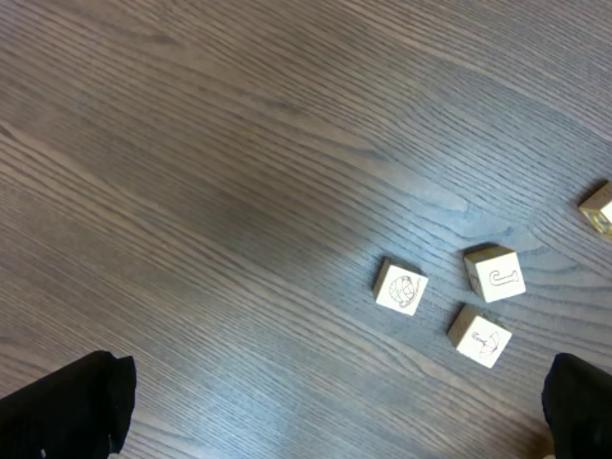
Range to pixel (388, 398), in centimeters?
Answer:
33.4
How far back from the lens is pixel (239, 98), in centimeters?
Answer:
31.6
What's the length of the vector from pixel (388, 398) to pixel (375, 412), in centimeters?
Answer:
1.6
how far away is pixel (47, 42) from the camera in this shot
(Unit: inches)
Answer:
12.8
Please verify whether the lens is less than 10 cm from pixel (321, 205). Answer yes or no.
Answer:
no
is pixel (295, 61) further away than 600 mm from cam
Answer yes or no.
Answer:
no
